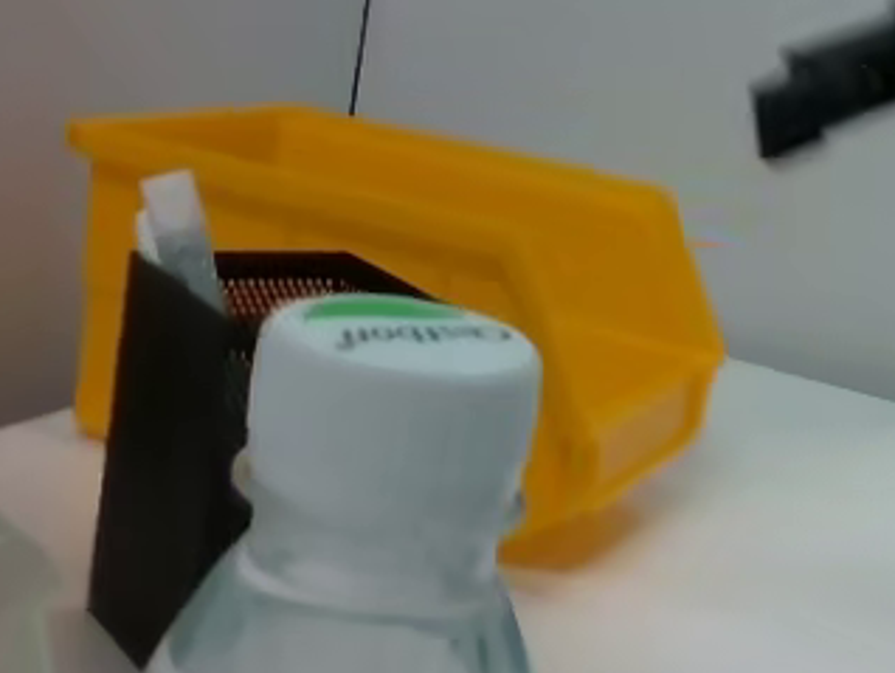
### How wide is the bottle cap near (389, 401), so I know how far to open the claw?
Close to 3.0 centimetres.

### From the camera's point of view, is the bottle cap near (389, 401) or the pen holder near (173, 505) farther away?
My answer is the pen holder.

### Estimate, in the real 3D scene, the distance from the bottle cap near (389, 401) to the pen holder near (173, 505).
It's about 29.9 centimetres.

